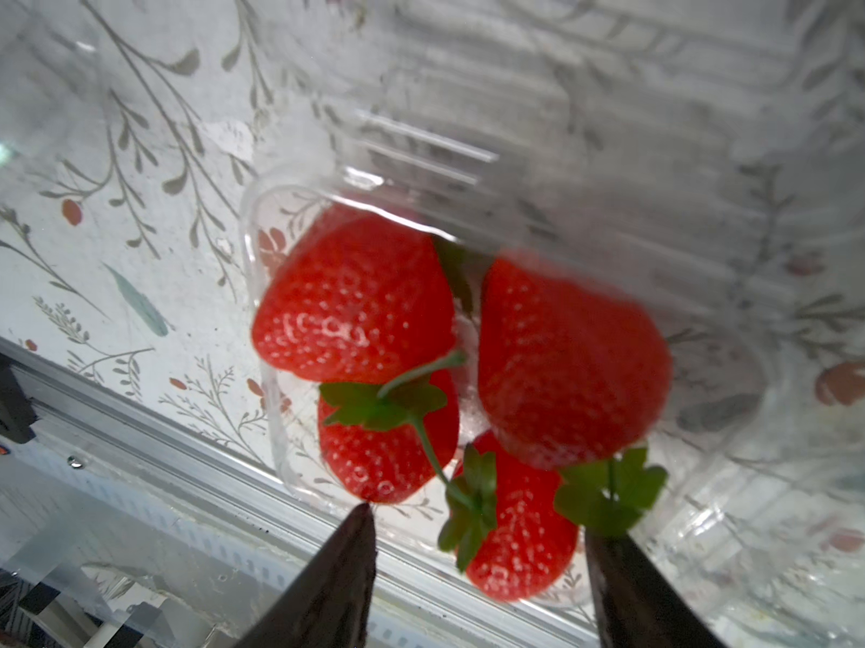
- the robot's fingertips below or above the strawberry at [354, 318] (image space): below
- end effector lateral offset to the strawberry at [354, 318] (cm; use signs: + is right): -2.7
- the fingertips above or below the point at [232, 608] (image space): above
